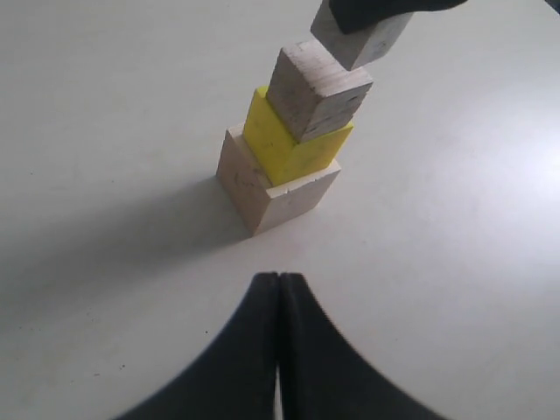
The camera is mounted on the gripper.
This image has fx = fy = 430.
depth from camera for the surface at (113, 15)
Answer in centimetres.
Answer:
It's about 53.3 centimetres away.
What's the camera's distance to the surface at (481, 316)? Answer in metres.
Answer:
Around 0.447 metres.
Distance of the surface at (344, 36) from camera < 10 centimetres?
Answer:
no
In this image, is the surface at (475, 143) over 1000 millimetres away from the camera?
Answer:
no
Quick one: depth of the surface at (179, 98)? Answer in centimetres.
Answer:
Estimated at 49.4 centimetres.
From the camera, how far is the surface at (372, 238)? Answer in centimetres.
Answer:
Depth: 46.2 centimetres.
